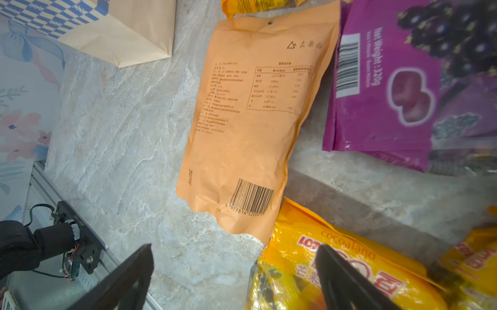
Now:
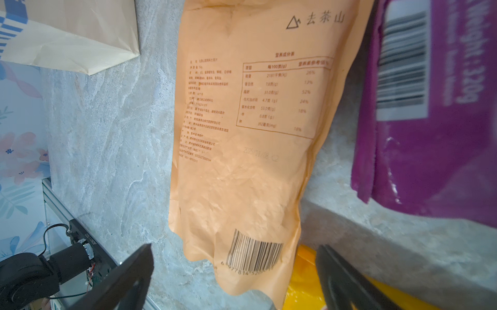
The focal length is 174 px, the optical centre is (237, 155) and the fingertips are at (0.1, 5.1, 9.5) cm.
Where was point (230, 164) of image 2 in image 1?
[239, 134]
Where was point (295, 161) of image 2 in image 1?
[287, 128]
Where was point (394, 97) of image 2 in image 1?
[344, 83]
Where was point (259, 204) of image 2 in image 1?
[259, 159]
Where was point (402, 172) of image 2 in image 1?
[349, 126]
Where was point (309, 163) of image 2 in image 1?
[296, 131]
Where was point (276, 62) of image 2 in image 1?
[278, 68]
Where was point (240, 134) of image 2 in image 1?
[248, 114]
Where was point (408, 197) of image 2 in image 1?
[352, 140]
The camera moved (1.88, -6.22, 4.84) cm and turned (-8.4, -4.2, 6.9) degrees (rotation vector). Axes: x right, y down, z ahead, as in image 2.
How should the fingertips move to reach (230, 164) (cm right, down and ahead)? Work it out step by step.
Same point in image 1: (239, 134)
Lens distortion: small
Corrected for the turn = (239, 134) rotated by (8.4, 4.2, -6.9) degrees = (248, 107)
Shift in y = 107 - 164 = -57 px
Pixels from centre = 107 - 155 = -48 px
Depth = (focal length * move down - pixels from centre * move ahead) / shift = (174 * (-6.22) - (-48) * 4.84) / (-57) = (-1082.28 - (-232.32)) / (-57) = -849.96 / (-57) = 14.9 cm
Right of the camera = (x - centre x) * depth / focal length = (230 - 237) * 14.9 / 174 = -0.6 cm
Down from the camera = (y - centre y) * depth / focal length = (164 - 155) * 14.9 / 174 = 0.8 cm
Offset = (right, down, depth) - fingertips = (-0.6, 0.8, 14.9) - (0.1, 5.1, 9.5) = (-0.7, -4.3, 5.4) cm
Between the fingers? no
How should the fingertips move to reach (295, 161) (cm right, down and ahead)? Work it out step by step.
Same point in image 1: (287, 128)
Lens distortion: small
Corrected for the turn = (287, 128) rotated by (8.4, 4.2, -6.9) degrees = (298, 93)
Shift in y = 93 - 161 = -68 px
Pixels from centre = 93 - 155 = -62 px
Depth = (focal length * move down - pixels from centre * move ahead) / shift = (174 * (-6.22) - (-62) * 4.84) / (-68) = (-1082.28 - (-300.08)) / (-68) = -782.2 / (-68) = 11.5 cm
Right of the camera = (x - centre x) * depth / focal length = (295 - 237) * 11.5 / 174 = 3.8 cm
Down from the camera = (y - centre y) * depth / focal length = (161 - 155) * 11.5 / 174 = 0.4 cm
Offset = (right, down, depth) - fingertips = (3.8, 0.4, 11.5) - (0.1, 5.1, 9.5) = (3.7, -4.7, 2.0) cm
Between the fingers? no
